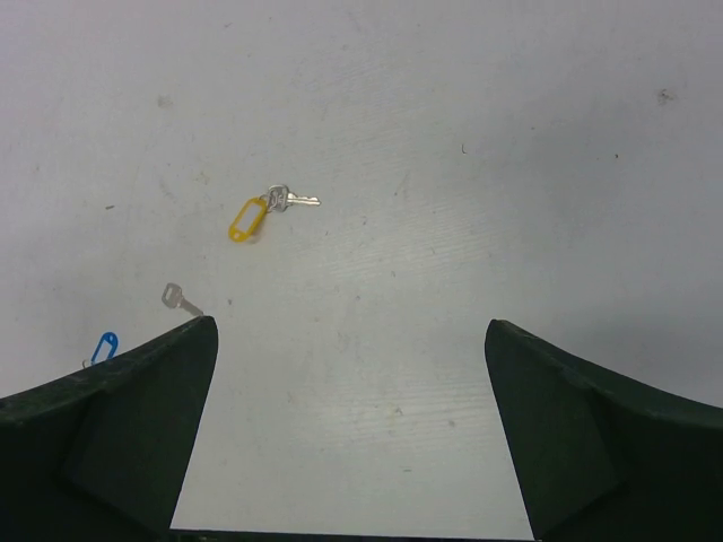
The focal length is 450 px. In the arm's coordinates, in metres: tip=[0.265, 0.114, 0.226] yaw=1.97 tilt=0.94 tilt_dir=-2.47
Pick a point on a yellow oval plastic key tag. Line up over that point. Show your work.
Yellow oval plastic key tag: pixel (246, 220)
Spot straight below the gripper: (449, 297)
Gap right in the image: about -0.186 m
Gap up in the image: about 0.070 m
Image right, in the arm's axes = (cos(yaw), sin(yaw)) = (cos(1.97), sin(1.97)) = (-0.389, 0.921)
Image up, in the arm's axes = (-sin(yaw), cos(yaw)) = (-0.921, -0.389)
Move = gap right * image right + gap up * image up = -0.186 * (-0.389, 0.921) + 0.070 * (-0.921, -0.389) = (0.008, -0.199) m
New position = tip + move = (0.265, 0.114) + (0.008, -0.199) = (0.273, -0.085) m
Distance to move = sqrt(0.008^2 + (-0.199)^2) = 0.199 m
Lined up before the move (within 0.02 m)? 0.199 >= 0.02, so no
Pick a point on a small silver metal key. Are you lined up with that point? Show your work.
Small silver metal key: pixel (296, 200)
Spot straight below the gripper: (449, 297)
Gap right in the image: about -0.138 m
Gap up in the image: about 0.087 m
Image right, in the arm's axes = (cos(yaw), sin(yaw)) = (cos(1.97), sin(1.97)) = (-0.389, 0.921)
Image up, in the arm's axes = (-sin(yaw), cos(yaw)) = (-0.921, -0.389)
Move = gap right * image right + gap up * image up = -0.138 * (-0.389, 0.921) + 0.087 * (-0.921, -0.389) = (-0.026, -0.161) m
New position = tip + move = (0.265, 0.114) + (-0.026, -0.161) = (0.239, -0.047) m
Distance to move = sqrt((-0.026)^2 + (-0.161)^2) = 0.163 m
Lined up (within 0.02 m)? 0.163 >= 0.02, so no
